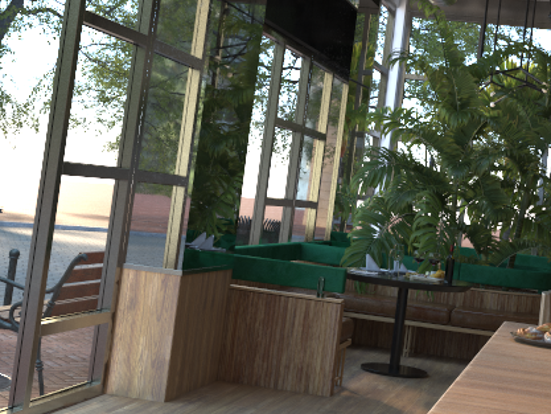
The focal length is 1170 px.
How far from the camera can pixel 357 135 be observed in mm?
11638

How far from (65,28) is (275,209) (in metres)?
4.70

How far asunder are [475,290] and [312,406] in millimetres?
4534

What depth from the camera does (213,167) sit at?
293 inches

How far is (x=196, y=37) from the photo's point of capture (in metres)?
7.13

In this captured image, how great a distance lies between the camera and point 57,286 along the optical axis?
21.5 ft

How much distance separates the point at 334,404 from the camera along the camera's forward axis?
7.67 m

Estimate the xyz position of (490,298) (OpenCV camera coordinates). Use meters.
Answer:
(1.94, 0.82, 10.50)

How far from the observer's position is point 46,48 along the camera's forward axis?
19.9ft

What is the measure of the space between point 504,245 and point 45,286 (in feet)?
18.9

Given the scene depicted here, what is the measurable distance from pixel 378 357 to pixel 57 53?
4.82 m

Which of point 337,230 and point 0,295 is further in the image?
point 337,230

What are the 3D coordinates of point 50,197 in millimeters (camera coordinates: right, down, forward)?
(-1154, -56, 6234)

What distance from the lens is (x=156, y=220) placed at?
23.6 feet

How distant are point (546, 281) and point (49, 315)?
18.2 feet

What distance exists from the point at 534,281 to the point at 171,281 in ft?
14.8

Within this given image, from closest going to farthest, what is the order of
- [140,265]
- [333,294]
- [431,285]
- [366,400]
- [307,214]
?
[140,265] < [366,400] < [431,285] < [333,294] < [307,214]

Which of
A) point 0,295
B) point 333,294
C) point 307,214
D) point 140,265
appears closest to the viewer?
point 0,295

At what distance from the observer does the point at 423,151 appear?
15.0 m

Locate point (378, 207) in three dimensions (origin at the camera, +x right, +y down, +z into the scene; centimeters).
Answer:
(96, 0, 1094)

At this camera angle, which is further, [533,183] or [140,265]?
[533,183]

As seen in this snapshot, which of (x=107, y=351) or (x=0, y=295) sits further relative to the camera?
(x=107, y=351)

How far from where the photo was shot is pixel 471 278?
10522 millimetres
